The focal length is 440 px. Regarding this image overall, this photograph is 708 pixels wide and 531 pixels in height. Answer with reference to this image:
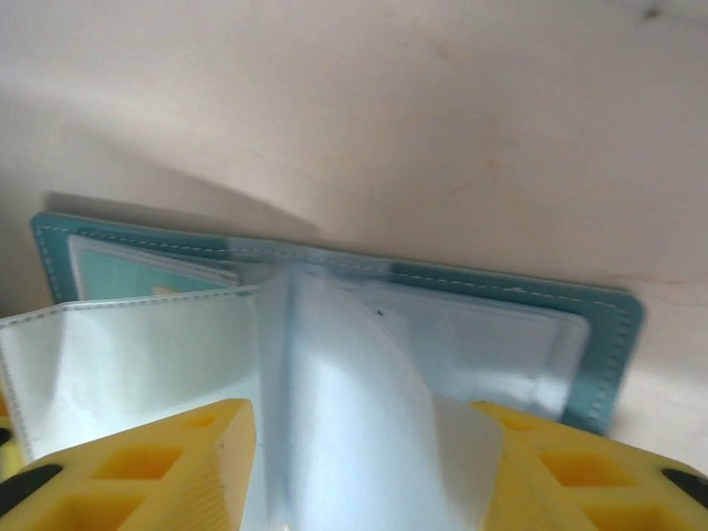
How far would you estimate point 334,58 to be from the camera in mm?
93

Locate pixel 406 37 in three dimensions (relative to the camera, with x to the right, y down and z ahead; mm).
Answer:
(11, -47, 88)

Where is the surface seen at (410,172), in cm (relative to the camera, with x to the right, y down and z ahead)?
(1.3, -2.1, 9.9)

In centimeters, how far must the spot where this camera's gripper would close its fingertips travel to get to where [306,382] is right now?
2.7

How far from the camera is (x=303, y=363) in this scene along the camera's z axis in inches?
4.56

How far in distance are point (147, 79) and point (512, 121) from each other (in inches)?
3.34

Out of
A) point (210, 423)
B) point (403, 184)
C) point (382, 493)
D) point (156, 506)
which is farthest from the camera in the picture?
point (382, 493)

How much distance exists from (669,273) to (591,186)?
0.027 m

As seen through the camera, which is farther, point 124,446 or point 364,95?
point 364,95

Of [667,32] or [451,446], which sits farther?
[451,446]

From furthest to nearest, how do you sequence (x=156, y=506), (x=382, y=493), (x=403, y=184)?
(x=382, y=493) > (x=403, y=184) > (x=156, y=506)

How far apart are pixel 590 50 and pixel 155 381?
12.3cm

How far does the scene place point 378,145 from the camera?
0.098 m

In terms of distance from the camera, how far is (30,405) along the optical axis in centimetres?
10.6

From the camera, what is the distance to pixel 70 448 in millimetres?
69

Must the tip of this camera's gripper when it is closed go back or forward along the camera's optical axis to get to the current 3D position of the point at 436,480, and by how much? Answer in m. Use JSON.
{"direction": "forward", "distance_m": 0.020}

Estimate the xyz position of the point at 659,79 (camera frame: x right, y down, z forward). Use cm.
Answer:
(5.9, -3.6, 8.2)

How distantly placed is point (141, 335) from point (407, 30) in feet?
0.306

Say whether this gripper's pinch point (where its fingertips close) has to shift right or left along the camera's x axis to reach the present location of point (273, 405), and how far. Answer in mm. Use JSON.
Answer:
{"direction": "left", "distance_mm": 23}

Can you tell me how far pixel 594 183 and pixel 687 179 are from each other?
1.7 centimetres

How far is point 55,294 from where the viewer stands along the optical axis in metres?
0.130

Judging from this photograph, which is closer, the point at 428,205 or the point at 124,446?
the point at 124,446

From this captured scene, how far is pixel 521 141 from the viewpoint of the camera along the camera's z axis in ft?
0.299

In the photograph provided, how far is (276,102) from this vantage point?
0.099 m

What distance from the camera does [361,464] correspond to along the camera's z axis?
121 mm

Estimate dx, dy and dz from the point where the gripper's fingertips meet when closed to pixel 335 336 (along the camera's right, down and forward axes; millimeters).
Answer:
(-5, -15, 17)
